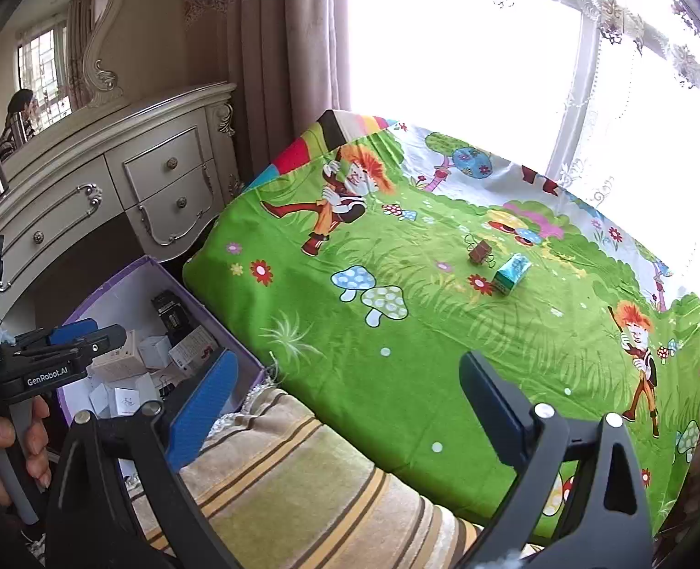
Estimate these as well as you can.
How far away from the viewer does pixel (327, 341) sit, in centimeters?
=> 29.1 cm
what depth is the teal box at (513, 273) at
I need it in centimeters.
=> 33.7 cm
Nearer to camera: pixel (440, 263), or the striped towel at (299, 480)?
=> The striped towel at (299, 480)
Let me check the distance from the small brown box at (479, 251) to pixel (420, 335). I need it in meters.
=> 0.170 m
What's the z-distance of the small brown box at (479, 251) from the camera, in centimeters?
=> 37.9 cm
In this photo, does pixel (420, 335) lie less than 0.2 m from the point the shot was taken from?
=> Nope
